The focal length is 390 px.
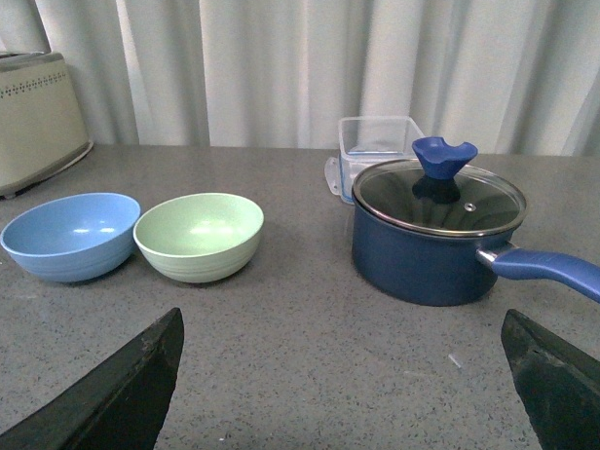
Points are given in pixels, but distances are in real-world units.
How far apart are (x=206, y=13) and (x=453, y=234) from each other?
22.53 inches

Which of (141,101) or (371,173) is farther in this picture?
(141,101)

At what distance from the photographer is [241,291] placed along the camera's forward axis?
397 millimetres

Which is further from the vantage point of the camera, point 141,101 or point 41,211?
point 141,101

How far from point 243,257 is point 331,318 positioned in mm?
106

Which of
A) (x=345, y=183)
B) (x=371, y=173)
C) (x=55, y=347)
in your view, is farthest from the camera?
(x=345, y=183)

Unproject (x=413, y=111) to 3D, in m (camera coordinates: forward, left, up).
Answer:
(0.744, -0.218, 0.218)

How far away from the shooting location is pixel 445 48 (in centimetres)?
69.0

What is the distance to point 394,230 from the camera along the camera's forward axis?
34.6 centimetres

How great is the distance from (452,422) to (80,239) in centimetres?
43.4

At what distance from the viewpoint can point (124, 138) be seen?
2.718 ft

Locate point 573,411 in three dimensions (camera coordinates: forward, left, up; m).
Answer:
(0.076, -0.055, -0.037)

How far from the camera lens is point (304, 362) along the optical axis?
12.49 inches

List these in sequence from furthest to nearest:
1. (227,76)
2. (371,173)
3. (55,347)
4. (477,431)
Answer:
(227,76)
(371,173)
(55,347)
(477,431)

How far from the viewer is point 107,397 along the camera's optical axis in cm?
6.8

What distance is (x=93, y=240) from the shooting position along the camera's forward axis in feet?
1.52

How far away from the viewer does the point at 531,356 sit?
3.43 inches

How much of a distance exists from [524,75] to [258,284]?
0.63 m

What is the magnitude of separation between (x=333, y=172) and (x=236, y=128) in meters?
0.26

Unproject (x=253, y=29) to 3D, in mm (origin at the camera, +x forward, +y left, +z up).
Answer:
(691, 82, 347)

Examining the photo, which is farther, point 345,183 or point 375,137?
point 375,137

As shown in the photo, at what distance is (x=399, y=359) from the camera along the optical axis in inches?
12.59

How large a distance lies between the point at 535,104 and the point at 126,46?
775mm
